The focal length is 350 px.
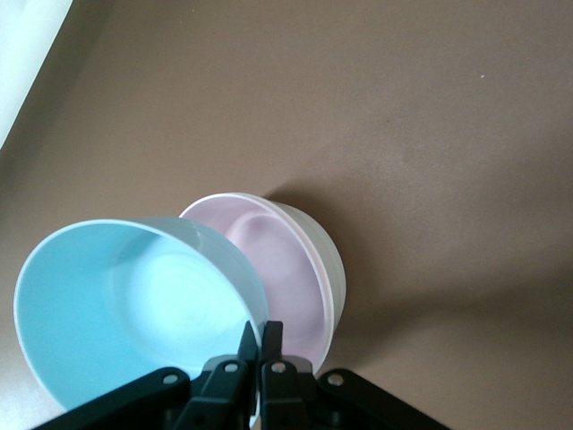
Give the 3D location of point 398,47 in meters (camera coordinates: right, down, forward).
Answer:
(0.060, -0.092, 0.187)

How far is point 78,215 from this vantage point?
1.247 ft

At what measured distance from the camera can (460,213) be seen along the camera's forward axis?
18.0 cm

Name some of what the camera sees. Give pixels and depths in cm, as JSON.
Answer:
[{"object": "plain white round plastic bowl", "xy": [328, 260], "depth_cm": 19.4}, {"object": "pink bowl", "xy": [282, 260], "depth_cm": 23.4}]

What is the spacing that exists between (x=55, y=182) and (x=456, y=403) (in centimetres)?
44.4

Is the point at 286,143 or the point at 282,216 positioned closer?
the point at 282,216

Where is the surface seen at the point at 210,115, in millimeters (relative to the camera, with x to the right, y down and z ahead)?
(-59, -77, 263)

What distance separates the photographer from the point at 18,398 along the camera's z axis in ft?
1.718

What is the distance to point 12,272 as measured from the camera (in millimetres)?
492

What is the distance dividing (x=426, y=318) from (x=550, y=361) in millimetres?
58

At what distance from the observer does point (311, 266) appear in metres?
0.225

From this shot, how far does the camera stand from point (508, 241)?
0.170 m

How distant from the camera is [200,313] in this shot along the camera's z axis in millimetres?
188

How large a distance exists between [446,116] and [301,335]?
0.518 ft

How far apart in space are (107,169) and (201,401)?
308 millimetres

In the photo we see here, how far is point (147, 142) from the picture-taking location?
1.002 feet

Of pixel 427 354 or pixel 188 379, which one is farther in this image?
pixel 427 354

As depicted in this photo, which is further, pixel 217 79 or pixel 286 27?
pixel 217 79
